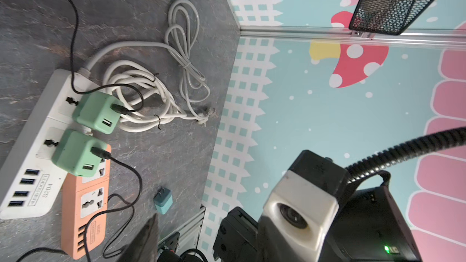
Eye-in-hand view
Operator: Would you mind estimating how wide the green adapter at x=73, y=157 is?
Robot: ~0.051 m.
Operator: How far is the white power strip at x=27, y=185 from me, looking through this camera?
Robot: ~0.198 m.
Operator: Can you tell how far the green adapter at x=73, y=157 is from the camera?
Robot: ~0.201 m.
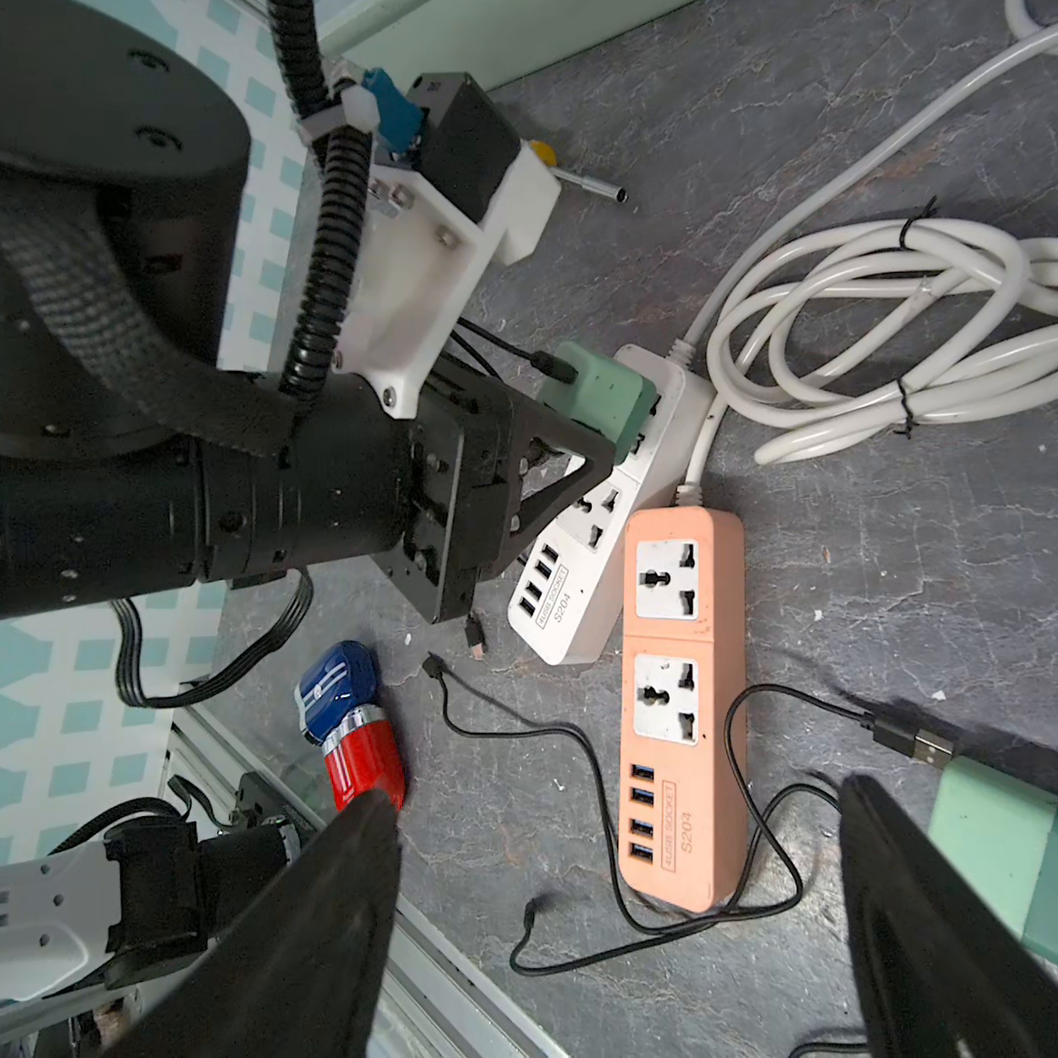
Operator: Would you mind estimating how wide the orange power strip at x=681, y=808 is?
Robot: ~0.050 m.
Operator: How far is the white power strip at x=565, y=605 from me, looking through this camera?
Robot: ~0.324 m.
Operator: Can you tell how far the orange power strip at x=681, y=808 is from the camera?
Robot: ~0.265 m.
